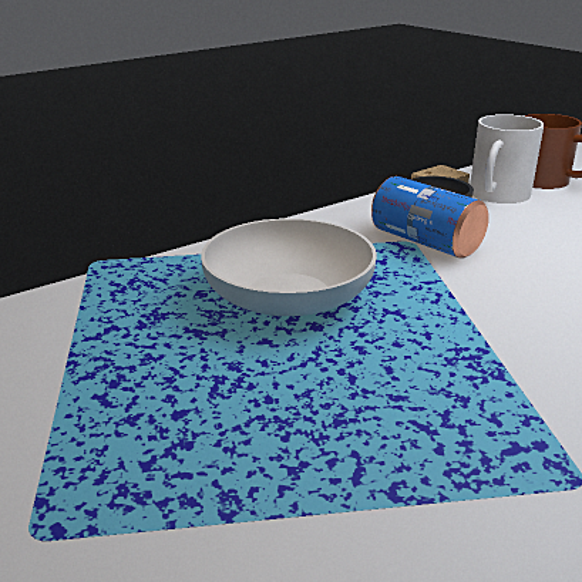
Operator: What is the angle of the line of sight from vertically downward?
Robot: About 62 degrees
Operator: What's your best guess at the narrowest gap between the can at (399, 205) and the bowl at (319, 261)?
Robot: About 87 millimeters
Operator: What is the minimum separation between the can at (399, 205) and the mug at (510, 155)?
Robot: About 99 millimeters
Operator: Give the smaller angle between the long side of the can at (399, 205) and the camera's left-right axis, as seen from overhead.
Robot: About 46 degrees
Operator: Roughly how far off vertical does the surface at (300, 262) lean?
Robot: About 63 degrees
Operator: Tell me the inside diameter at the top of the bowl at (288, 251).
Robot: About 166 millimeters
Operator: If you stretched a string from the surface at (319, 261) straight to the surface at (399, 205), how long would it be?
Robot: About 122 millimeters
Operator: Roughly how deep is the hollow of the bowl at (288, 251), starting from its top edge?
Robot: About 45 millimeters
